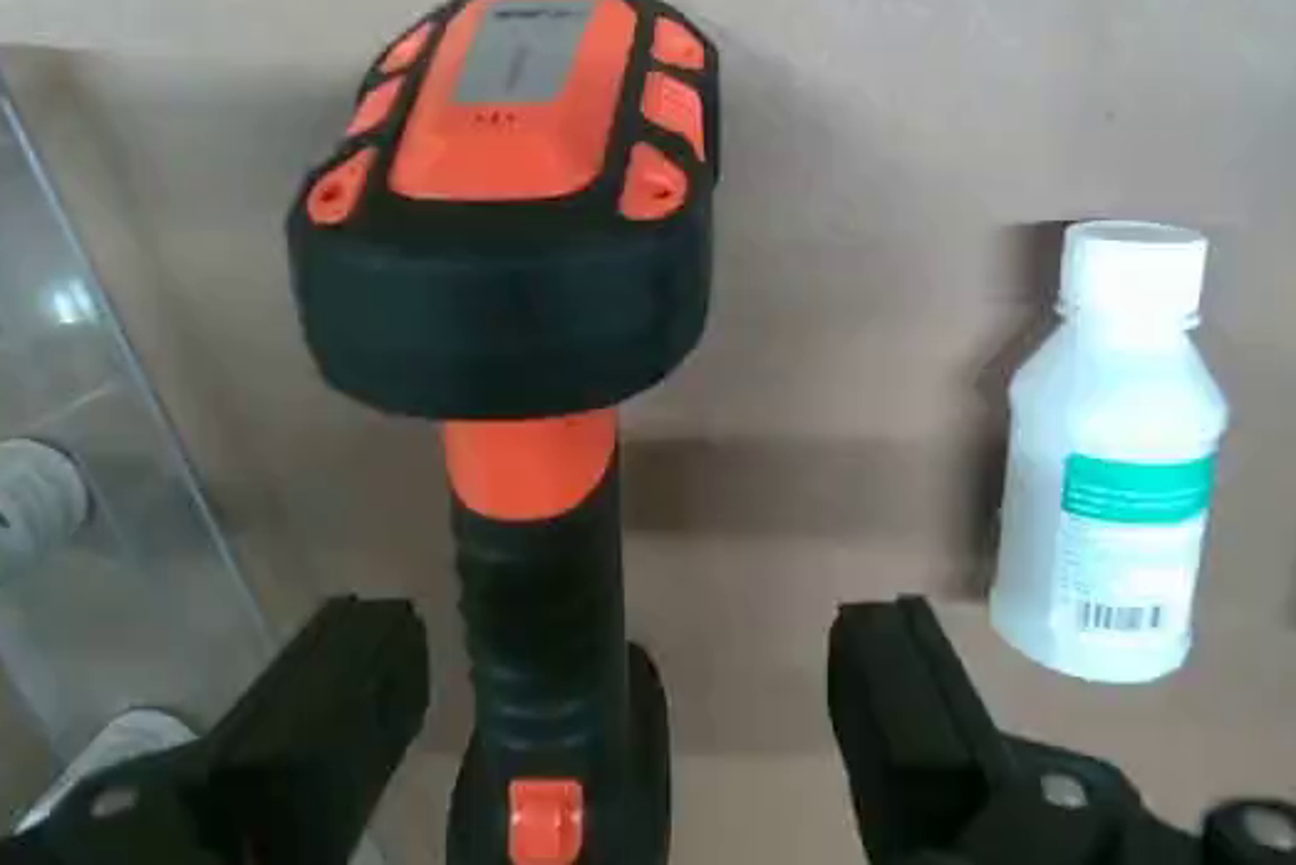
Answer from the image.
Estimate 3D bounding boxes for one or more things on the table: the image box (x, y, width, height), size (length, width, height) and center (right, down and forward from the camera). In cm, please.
- white plastic bottle: [991, 221, 236, 463], [9.9, 4.0, 4.4], [10.3, 0.1, 21.8] cm

